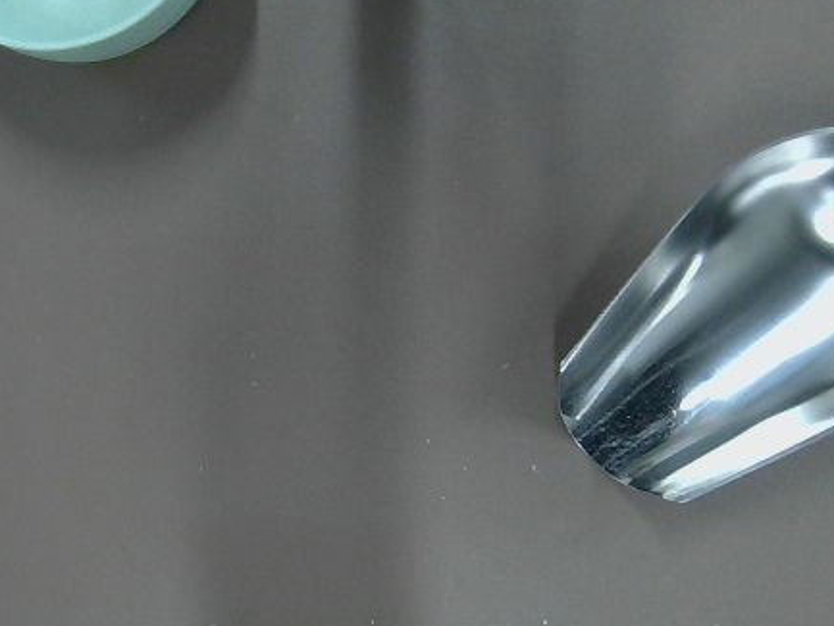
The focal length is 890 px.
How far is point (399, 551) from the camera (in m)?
0.373
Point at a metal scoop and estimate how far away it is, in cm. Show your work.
Pixel: (755, 334)
Edge pixels: (697, 205), (814, 439)
Span in pixels = sqrt((814 - 697)^2 + (439 - 205)^2) = 262 px
Physical span ≈ 9.5 cm
Depth = focal length * physical span / span in pixels = 890 * 9.5 / 262 = 32.3 cm
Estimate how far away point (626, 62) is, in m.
0.351
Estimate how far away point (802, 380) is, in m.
0.321
